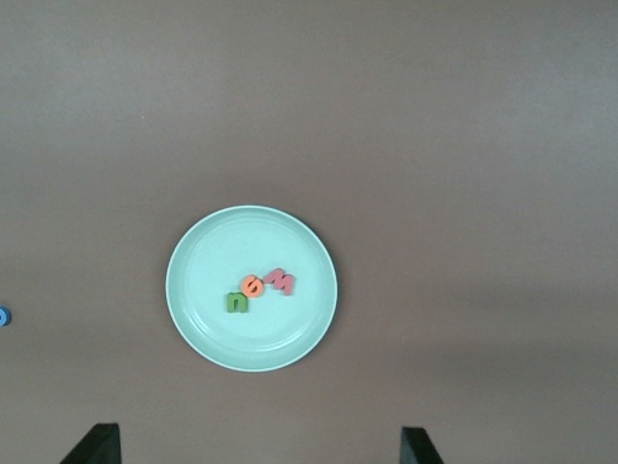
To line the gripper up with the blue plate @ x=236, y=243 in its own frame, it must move 0.038 m up.
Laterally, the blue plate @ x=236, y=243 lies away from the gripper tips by 0.054 m to the left.
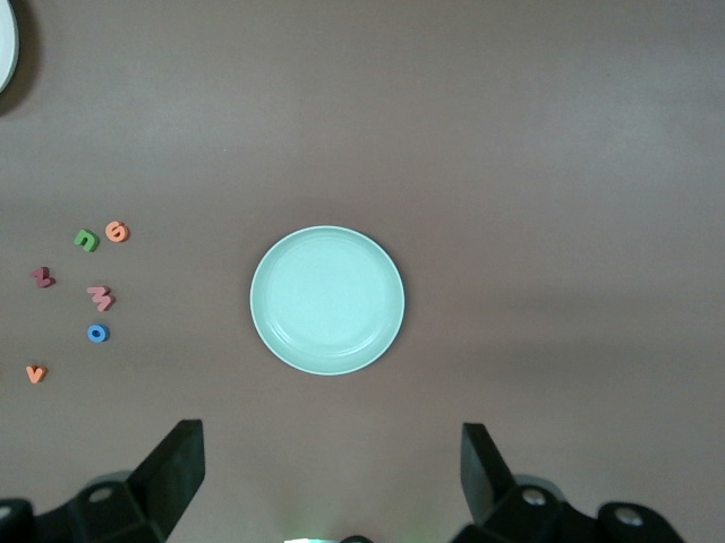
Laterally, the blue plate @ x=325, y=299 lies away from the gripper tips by 0.038 m to the left.
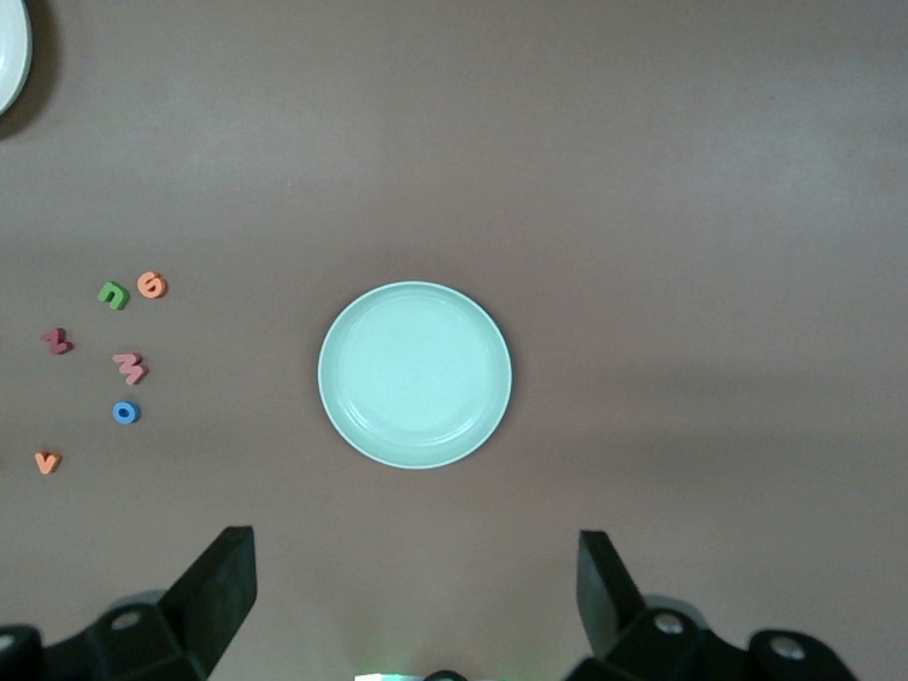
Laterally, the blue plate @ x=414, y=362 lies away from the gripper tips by 0.030 m to the left.
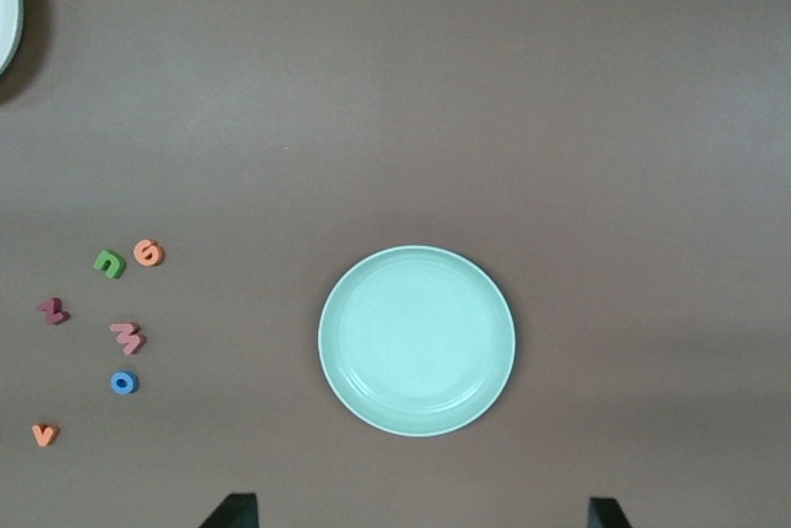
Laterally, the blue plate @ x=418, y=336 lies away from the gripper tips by 0.033 m to the left.
